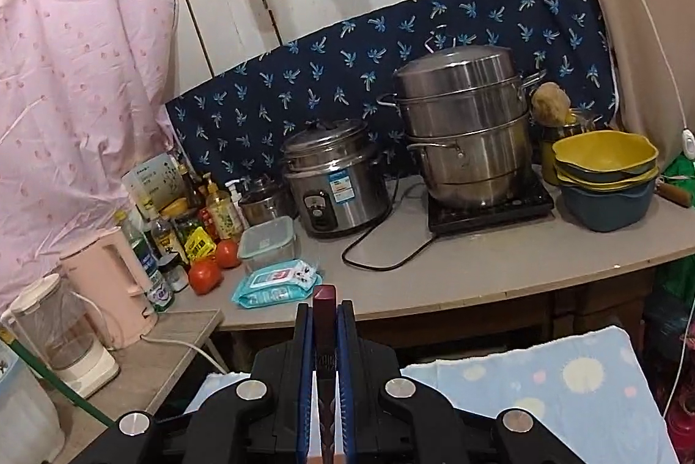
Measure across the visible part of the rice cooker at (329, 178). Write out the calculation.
True span ≈ 22.7 cm
Edge pixels: (292, 193), (378, 159)
Apparent span = √((378 − 292)² + (193 − 159)²) = 92 px
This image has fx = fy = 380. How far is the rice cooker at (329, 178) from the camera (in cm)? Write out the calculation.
Distance = focal length × true span ÷ apparent span = 380 × 22.7 ÷ 92 = 93.8 cm
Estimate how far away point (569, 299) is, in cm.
67.8
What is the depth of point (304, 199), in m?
0.937
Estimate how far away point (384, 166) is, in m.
1.163
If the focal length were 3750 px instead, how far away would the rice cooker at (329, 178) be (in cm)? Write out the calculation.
Distance = focal length × true span ÷ apparent span = 3750 × 22.7 ÷ 92 = 925.3 cm
